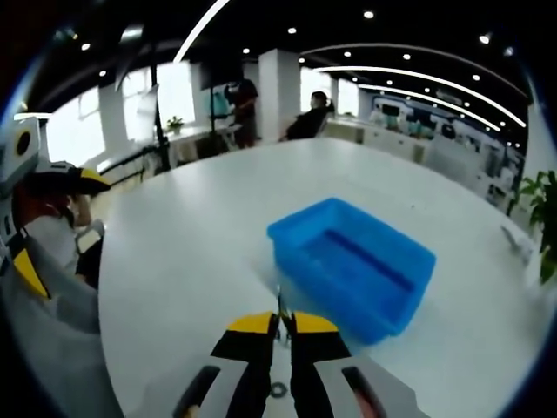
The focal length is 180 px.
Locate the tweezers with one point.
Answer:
[280,305]

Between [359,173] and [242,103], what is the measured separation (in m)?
2.112

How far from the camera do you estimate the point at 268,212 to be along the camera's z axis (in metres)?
0.338

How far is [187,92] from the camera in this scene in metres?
2.738

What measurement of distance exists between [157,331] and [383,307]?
0.256 m

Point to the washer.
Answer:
(278, 389)

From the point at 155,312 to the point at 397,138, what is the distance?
2645 mm

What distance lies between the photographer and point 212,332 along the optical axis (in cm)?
15.4

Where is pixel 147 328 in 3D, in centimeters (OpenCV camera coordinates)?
(-15.3, 12.2, 14.1)

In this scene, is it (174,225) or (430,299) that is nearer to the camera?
(430,299)

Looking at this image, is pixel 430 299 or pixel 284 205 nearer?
pixel 430 299

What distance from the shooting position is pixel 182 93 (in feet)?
8.777

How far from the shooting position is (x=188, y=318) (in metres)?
0.164

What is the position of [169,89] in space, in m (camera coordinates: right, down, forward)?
(-2.223, -2.622, 2.422)

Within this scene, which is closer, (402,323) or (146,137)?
(402,323)

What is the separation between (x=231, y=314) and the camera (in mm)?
174

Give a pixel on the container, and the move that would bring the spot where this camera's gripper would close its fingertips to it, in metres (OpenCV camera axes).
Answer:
(352, 266), offset (0.089, -0.004, 0.098)

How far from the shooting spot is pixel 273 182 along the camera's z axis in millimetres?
451

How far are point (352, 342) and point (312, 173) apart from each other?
17.49 inches

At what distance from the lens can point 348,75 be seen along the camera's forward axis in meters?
3.999
